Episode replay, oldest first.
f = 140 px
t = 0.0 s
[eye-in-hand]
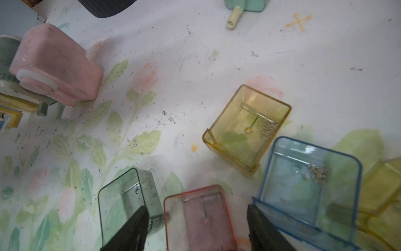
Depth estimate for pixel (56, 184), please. around 19.9 cm
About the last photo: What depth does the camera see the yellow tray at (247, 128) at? around 13.9 cm
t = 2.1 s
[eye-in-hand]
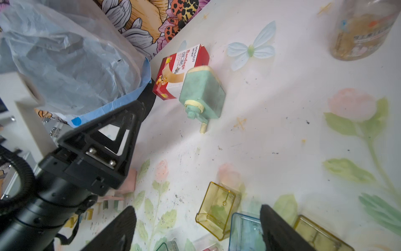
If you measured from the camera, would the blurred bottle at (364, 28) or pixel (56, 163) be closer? pixel (56, 163)
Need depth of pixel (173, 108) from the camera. around 36.9 cm
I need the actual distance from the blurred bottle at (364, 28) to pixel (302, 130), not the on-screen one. around 12.3 cm
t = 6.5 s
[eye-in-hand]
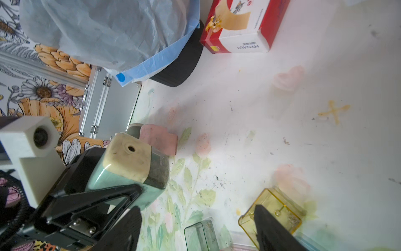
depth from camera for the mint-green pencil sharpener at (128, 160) around 15.2 cm
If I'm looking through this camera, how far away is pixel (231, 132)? around 25.0 cm
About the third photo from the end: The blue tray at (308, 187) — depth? around 11.2 cm
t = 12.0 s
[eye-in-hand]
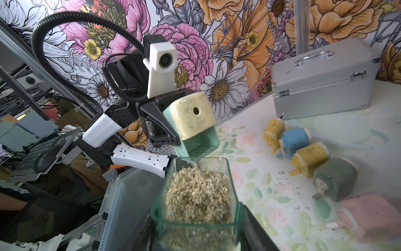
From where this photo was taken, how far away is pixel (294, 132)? around 42.1 cm
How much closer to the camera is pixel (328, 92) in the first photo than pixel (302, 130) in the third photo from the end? 7.2 cm
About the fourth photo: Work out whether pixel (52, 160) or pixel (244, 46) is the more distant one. pixel (244, 46)
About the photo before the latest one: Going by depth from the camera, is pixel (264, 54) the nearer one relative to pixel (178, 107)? yes
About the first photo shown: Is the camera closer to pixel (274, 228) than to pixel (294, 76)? yes
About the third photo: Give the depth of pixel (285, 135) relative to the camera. around 18.8 cm
